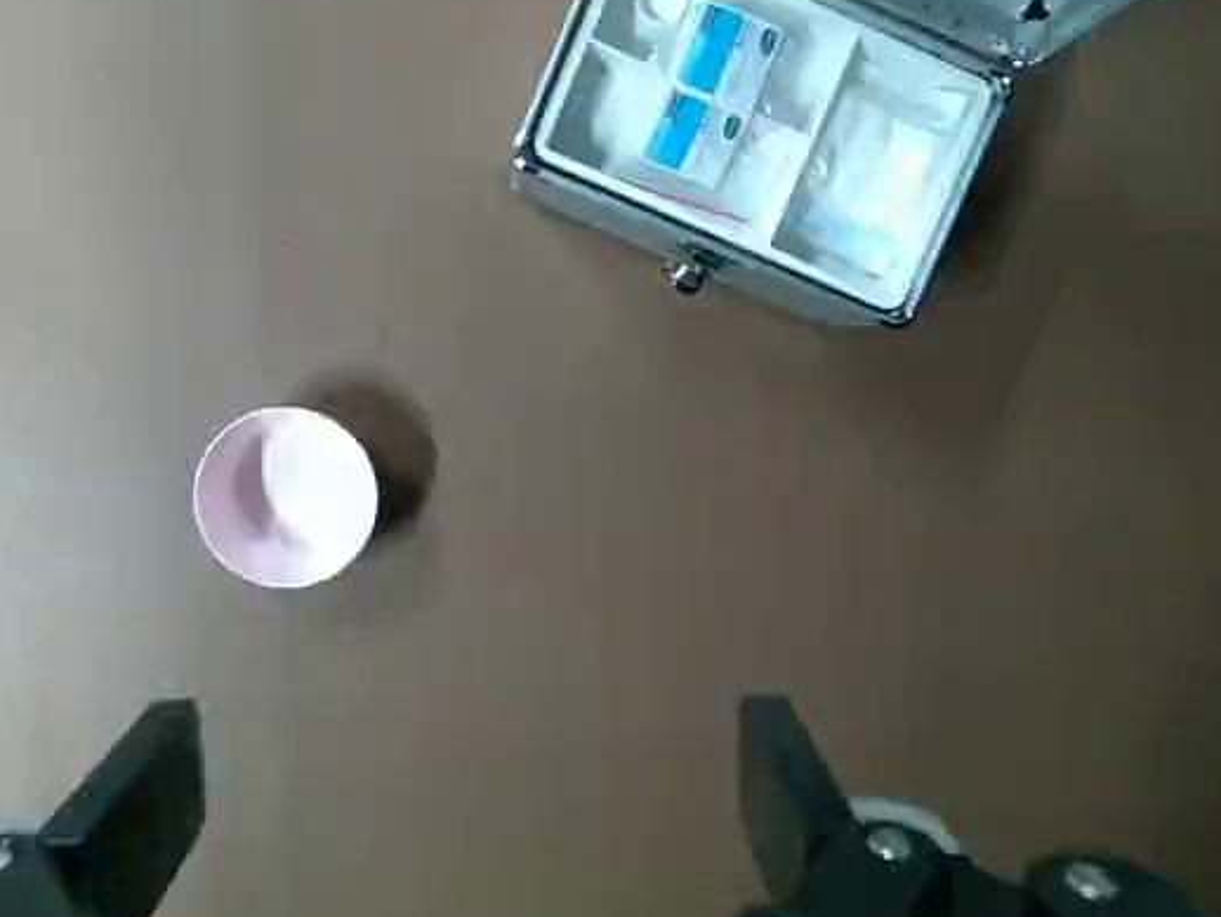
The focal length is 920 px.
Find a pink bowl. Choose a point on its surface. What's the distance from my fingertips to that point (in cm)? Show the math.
Where the fingertips would meet: at (478, 705), depth ≈ 15.6 cm
Pink bowl: at (286, 486), depth ≈ 63.5 cm
Forward = object depth − fingertip depth = 63.5 − 15.6 = 47.9 cm
Right of the fingertips ≈ -16.0 cm
Down from the fingertips ≈ 1.6 cm
Distance = √(forward² + right² + down²) = √(47.9² + (-16.0)² + 1.6²) = 50.5 cm
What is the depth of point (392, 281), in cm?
62.7
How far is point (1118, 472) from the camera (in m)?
0.653
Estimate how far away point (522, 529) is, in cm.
64.3
